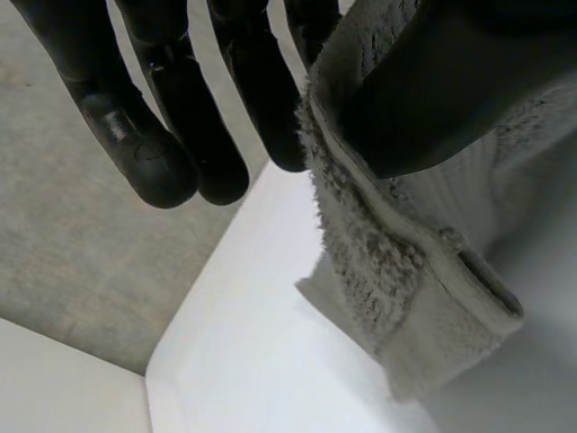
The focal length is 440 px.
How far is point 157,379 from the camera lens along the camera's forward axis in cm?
66.9

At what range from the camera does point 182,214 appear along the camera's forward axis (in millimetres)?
746

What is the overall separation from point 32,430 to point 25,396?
0.195ft

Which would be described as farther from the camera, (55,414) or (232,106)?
(232,106)

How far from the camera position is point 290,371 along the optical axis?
405 millimetres

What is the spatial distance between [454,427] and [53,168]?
0.64 meters

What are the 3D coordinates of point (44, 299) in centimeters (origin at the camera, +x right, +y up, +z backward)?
(-37.8, -12.9, -68.7)

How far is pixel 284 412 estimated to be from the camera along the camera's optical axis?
15.00 inches

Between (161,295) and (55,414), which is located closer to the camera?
(55,414)

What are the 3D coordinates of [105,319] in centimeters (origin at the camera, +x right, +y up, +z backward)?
(-29.9, -16.8, -72.4)

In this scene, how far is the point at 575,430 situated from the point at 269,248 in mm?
424

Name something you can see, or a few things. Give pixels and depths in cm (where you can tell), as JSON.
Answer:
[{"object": "white table", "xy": [269, 398], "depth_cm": 40.8}, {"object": "grey terry towel", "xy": [404, 263]}, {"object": "rough grey wall", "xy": [9, 208], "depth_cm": 65.3}]

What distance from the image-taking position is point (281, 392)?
1.312 feet

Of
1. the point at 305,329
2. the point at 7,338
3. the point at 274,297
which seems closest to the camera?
the point at 305,329

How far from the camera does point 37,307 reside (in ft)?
2.25

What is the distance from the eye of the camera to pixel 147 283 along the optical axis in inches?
29.12

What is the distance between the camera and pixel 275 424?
0.38 meters

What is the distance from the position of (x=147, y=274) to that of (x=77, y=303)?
0.376 ft
